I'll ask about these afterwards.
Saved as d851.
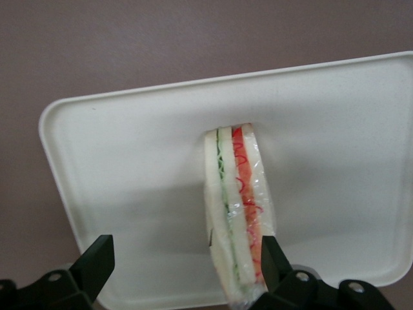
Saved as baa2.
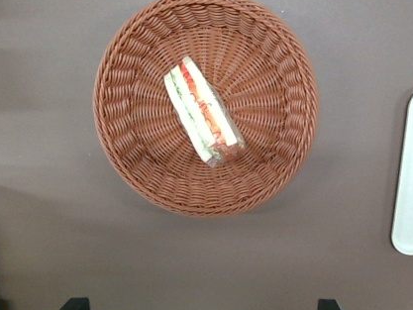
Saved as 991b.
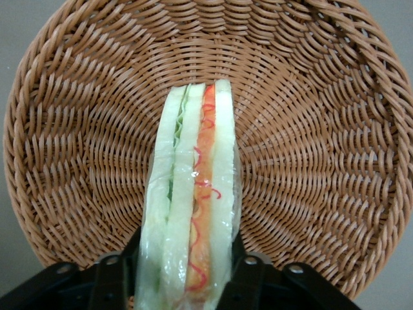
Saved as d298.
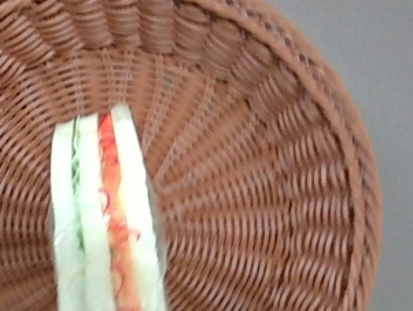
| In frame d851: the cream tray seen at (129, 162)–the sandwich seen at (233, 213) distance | 12cm. |
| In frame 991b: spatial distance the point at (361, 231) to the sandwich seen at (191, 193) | 14cm. |
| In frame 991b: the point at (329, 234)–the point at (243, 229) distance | 7cm. |
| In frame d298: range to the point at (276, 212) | 34cm. |
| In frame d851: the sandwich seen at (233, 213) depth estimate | 20cm. |
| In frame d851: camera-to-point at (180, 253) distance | 30cm. |
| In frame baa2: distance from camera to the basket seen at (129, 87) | 55cm. |
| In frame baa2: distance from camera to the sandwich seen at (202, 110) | 47cm. |
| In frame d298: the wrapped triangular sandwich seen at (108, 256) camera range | 24cm. |
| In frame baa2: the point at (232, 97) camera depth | 54cm. |
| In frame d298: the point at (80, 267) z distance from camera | 24cm. |
